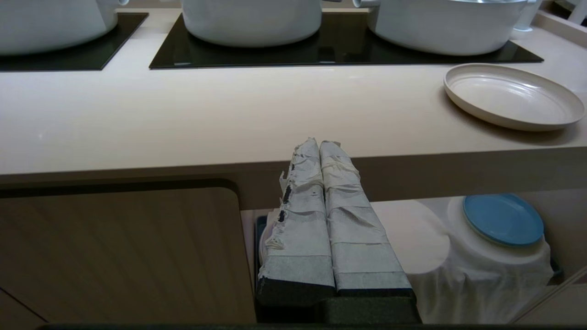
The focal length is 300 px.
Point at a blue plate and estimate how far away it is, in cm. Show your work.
Pixel: (502, 217)
Edge pixels: (468, 220), (541, 220)
Size in the image = 541 - 468 = 73 px
Actual size: about 19.2 cm
Distance from the camera = focal length * actual size / size in the image = 300 * 19.2 / 73 = 78.9 cm
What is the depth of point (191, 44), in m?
0.645
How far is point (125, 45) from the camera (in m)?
0.637
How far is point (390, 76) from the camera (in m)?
0.563
